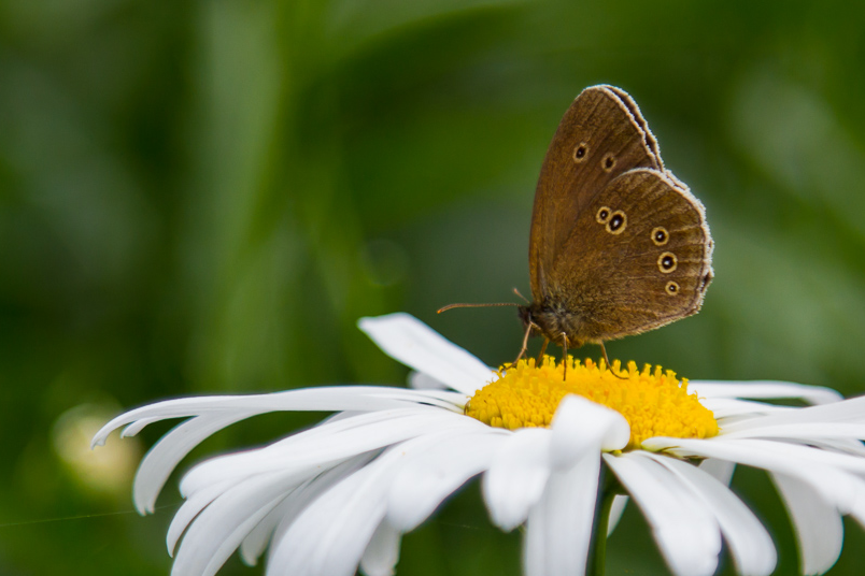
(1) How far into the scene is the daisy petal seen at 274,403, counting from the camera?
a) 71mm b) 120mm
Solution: b
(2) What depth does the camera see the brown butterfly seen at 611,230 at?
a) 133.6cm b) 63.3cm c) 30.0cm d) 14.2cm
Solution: d
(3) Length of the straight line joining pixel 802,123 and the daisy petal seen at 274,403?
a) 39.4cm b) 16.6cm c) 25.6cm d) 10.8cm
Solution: d
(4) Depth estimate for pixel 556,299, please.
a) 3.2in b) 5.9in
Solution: b
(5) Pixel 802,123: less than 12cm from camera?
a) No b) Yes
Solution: a
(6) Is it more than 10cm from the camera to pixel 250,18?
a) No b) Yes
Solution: b
